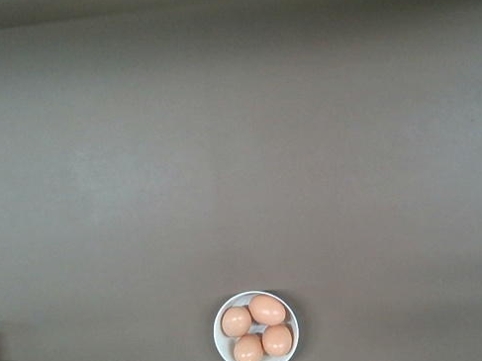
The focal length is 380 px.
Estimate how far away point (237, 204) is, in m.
0.559
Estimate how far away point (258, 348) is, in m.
0.527
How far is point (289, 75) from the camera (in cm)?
54.0
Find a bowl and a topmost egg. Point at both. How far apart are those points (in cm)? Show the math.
Bowl: pixel (225, 342), depth ≈ 54.1 cm
Topmost egg: pixel (266, 308), depth ≈ 52.2 cm
Offset across the image ≈ 8.0 cm
Depth offset = 54.1 - 52.2 = 1.9 cm
Total distance = sqrt(offset across the image^2 + depth offset^2) = sqrt(8.0^2 + 1.9^2) = 8.2 cm
